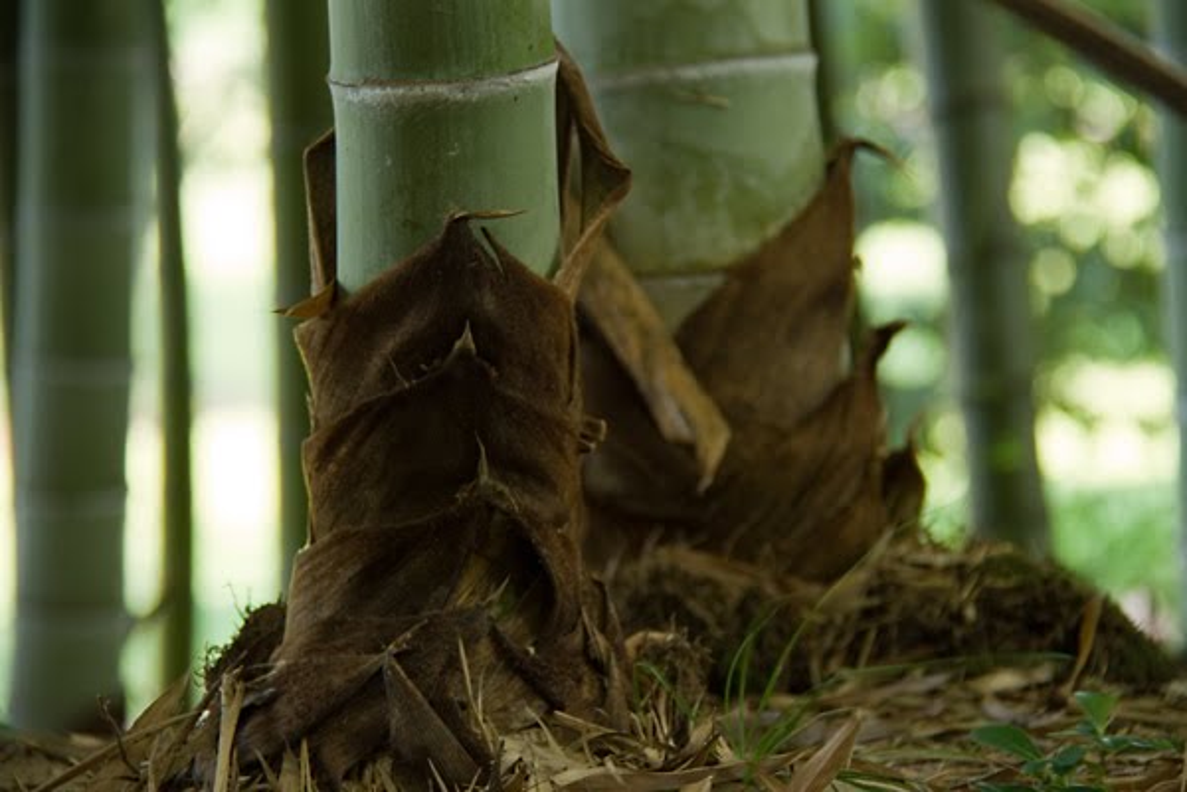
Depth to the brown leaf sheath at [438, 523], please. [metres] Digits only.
1.33

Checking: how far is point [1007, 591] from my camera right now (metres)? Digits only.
1.67

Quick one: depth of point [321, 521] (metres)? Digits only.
1.35

